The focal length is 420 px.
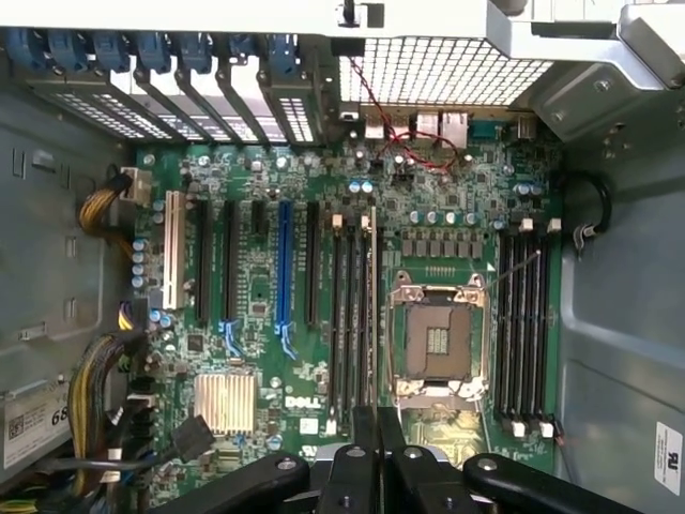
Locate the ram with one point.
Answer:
(373, 310)

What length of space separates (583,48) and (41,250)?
289mm

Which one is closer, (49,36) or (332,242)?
(49,36)

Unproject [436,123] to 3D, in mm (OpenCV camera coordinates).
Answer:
(65, -95, 287)

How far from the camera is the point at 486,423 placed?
0.316 m

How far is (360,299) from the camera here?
0.316 meters

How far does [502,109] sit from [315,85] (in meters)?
0.141

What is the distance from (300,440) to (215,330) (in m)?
0.105

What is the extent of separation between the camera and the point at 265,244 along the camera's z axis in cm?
31.8

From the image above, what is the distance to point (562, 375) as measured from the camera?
0.309m

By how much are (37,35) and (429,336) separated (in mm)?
290

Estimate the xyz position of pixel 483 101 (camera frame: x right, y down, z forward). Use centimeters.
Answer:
(9.2, -10.4, 27.1)

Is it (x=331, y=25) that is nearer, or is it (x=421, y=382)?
(x=331, y=25)

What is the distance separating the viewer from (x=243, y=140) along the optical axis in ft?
1.020

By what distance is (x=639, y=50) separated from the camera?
177mm

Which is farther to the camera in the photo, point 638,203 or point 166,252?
point 166,252

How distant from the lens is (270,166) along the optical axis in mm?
318

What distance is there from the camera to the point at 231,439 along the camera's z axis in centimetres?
31.8
